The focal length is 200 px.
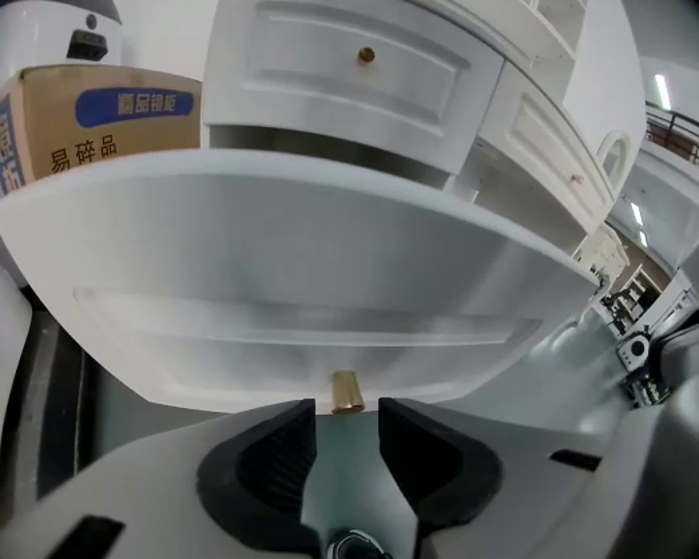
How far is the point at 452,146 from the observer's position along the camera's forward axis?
0.858ft

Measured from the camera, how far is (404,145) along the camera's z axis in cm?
25.8

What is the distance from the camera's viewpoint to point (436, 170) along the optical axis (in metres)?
0.296

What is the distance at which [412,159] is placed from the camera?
11.83 inches

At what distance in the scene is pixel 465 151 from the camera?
10.51 inches

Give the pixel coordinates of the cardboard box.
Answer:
(103, 122)

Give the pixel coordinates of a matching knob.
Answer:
(366, 55)

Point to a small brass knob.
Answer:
(346, 391)
